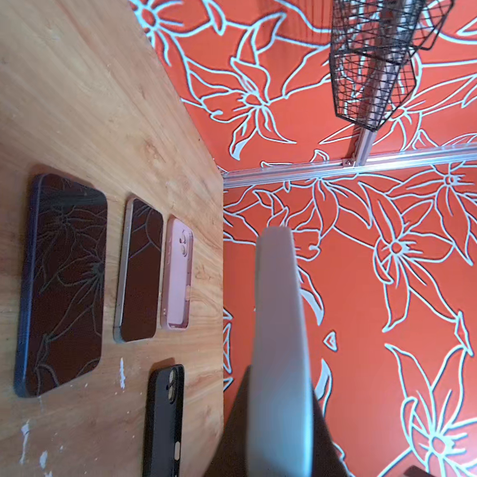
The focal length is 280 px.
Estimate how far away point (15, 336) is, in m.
0.184
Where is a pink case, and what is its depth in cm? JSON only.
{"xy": [179, 276], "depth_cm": 42.8}
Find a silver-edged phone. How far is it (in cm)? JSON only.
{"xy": [141, 272], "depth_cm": 32.0}
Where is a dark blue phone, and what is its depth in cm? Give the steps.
Pixel: (63, 285)
Endpoints: (21, 284), (103, 290)
Span in pixels = √((103 − 21)² + (290 − 284)²) = 82 px
True span ≈ 6.6 cm
Depth = focal length × true span / span in pixels = 280 × 6.6 / 82 = 22.5 cm
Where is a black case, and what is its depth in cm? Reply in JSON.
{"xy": [164, 419], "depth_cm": 34.5}
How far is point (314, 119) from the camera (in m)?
0.655
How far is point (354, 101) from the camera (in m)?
0.591
